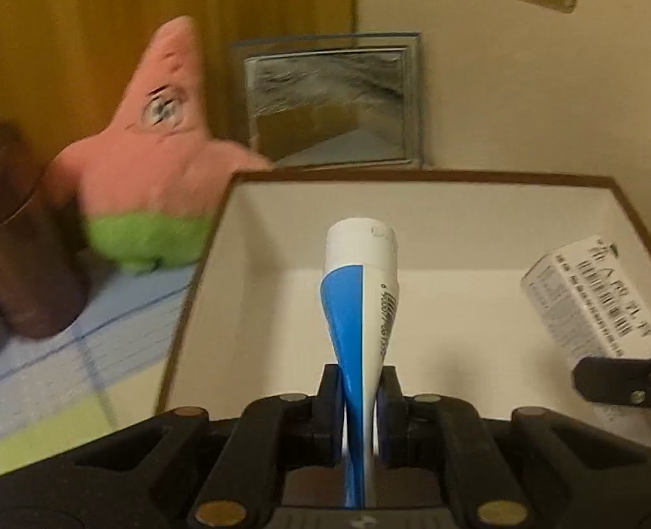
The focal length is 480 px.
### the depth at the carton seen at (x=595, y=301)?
0.17 m

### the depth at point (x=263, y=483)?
0.07 m

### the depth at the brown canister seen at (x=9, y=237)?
0.36 m

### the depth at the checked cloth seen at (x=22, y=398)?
0.37 m

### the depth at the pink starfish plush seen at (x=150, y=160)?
0.41 m

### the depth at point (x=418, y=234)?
0.43 m

